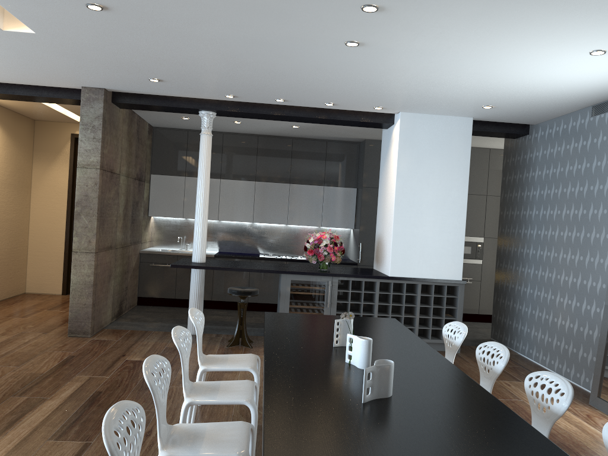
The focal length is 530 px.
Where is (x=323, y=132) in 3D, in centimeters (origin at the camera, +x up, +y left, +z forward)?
(154, -31, 849)

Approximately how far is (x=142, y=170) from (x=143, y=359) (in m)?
3.80

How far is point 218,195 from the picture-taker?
908cm

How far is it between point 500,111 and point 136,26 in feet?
13.7

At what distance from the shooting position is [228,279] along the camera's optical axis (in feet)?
28.6

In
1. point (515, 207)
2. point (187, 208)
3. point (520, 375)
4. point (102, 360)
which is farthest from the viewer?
point (187, 208)

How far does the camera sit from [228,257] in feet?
28.5

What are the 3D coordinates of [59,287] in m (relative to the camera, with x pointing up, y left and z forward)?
(-1.03, 4.25, 9.15)

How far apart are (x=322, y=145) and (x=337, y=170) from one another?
50 centimetres

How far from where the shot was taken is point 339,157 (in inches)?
363

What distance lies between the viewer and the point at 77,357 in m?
5.47

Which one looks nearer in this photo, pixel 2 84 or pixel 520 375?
pixel 520 375

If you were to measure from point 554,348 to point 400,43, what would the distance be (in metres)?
4.07

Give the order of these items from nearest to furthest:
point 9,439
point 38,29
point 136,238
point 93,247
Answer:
point 9,439, point 38,29, point 93,247, point 136,238

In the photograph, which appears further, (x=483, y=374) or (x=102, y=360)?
(x=102, y=360)

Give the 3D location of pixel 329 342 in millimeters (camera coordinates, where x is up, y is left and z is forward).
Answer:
(-806, -182, 3714)

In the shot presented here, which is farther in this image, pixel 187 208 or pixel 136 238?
pixel 187 208

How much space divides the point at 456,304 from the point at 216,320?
3.44m

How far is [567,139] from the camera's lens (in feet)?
19.9

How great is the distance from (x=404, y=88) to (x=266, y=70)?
1.44 meters

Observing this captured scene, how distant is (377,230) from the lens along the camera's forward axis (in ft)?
24.5

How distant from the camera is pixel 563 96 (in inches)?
211

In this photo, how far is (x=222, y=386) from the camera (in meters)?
3.50
